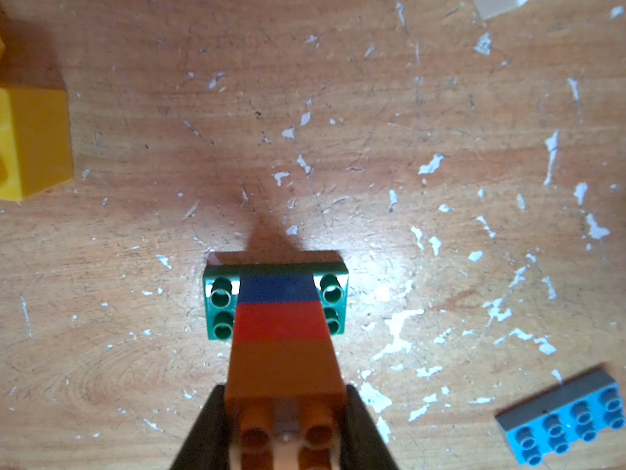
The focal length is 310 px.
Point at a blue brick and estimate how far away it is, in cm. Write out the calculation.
Position in the image: (567, 416)
Edge pixels: (551, 390), (575, 442)
Apparent size = √((575 − 551)² + (442 − 390)²) = 57 px
Real size ≈ 3.3 cm
Distance from the camera = focal length × real size / apparent size = 310 × 3.3 / 57 = 17.9 cm
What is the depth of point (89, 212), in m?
0.130
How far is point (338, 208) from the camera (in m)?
0.135
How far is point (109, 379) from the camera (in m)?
0.159
